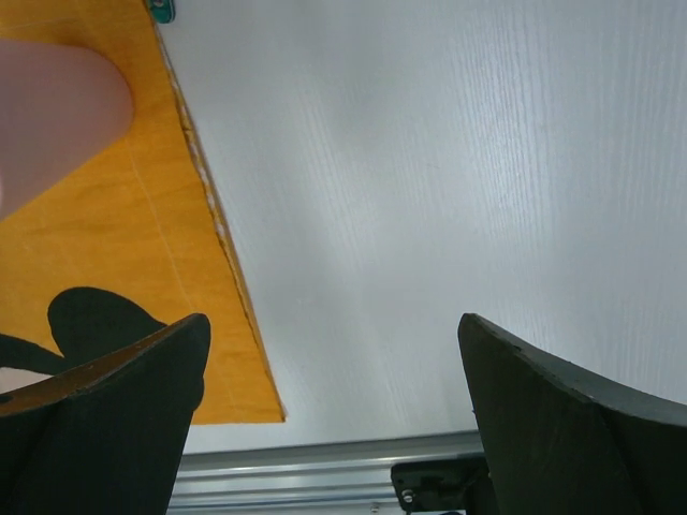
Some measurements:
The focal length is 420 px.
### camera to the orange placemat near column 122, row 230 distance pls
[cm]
around 32.5 cm

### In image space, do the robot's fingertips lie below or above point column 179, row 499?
above

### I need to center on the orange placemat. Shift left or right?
left

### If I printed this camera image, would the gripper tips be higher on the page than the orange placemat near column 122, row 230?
no

